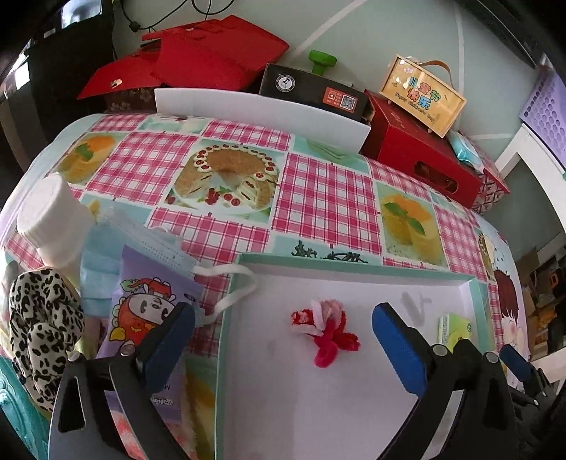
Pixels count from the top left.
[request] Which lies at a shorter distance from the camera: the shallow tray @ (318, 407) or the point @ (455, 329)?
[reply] the shallow tray
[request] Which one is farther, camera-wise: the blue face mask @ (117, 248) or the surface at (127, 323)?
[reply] the blue face mask @ (117, 248)
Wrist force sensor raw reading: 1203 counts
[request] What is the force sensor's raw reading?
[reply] 1203 counts
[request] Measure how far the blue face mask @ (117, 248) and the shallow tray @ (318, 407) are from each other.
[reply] 18.5 cm
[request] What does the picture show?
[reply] A black gripper reaches over a pale tray holding a small red and pink item, on a table with a red checked, fruit-patterned cloth and assorted boxes and other items around it.
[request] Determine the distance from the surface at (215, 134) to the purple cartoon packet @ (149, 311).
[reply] 24.7 cm
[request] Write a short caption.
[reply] A gripper above a tray on a cluttered, checked tablecloth.
